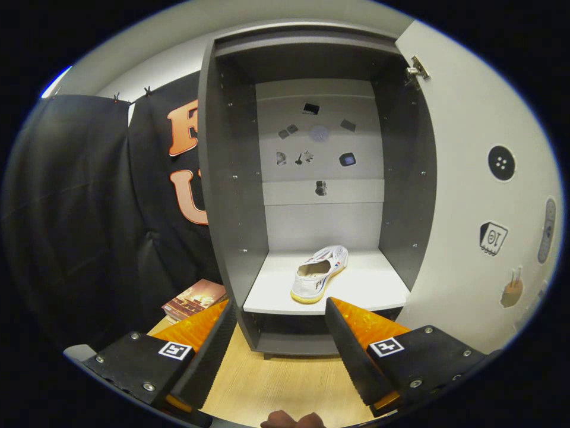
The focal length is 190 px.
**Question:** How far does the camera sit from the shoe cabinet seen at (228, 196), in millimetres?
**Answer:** About 310 millimetres from the camera.

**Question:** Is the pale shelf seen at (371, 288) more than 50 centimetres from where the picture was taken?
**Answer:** No

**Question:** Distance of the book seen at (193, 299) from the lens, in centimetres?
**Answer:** Estimated at 54.3 centimetres.

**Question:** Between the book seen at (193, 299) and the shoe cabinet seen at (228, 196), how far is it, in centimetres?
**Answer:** About 48.1 centimetres, straight-line.

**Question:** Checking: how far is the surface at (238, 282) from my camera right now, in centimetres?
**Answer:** About 31.7 centimetres from the camera.

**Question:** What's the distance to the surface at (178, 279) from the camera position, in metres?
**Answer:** 0.817 metres from the camera.

